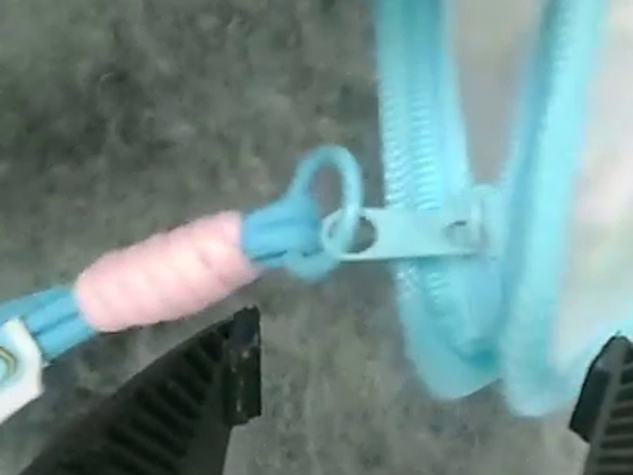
The distance between the lens and the point at (x=152, y=433) is 9.9 cm.
The estimated distance from the point at (x=359, y=97) to the point at (x=218, y=44) is 4.0 cm.
Seen from the camera, the point at (x=60, y=190) lies at a depth of 16.3 cm.
The point at (x=345, y=333) sits 19.0 cm from the camera.
The estimated depth of the point at (x=218, y=44) from the camera is 17.5 cm.
Behind the point at (x=157, y=450), at a greater camera distance, sits the point at (x=359, y=97), by 9.3 cm.
The distance from the camera to the point at (x=77, y=88) is 16.4 cm.
